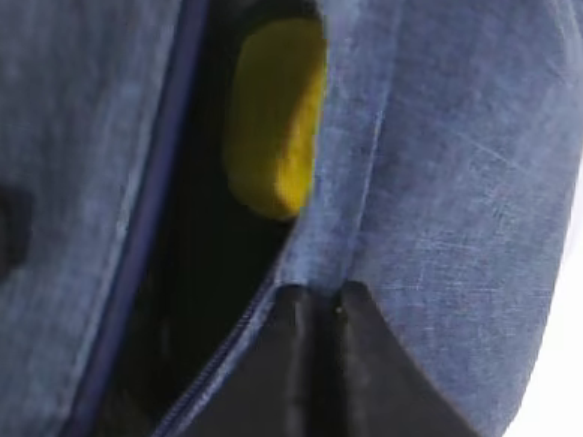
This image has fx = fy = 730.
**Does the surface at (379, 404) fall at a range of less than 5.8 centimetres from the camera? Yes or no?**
no

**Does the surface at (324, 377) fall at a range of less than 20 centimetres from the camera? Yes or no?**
yes

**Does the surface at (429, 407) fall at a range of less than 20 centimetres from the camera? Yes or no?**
yes

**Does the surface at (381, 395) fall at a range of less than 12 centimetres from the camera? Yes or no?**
yes

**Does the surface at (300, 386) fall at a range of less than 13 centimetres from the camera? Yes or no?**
yes

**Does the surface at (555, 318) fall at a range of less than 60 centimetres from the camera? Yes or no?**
yes

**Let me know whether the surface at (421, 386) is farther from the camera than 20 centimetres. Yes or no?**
no

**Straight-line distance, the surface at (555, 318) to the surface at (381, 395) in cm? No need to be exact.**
24 centimetres

